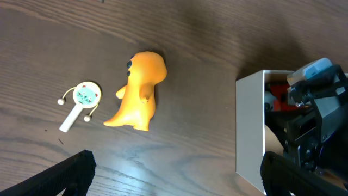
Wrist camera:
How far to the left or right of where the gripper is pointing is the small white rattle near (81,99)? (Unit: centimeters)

left: 17.6

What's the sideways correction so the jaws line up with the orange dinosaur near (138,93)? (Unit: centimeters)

left: 6.0

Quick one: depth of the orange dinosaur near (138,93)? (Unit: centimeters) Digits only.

28.6

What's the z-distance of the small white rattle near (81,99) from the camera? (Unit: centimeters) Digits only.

32.9

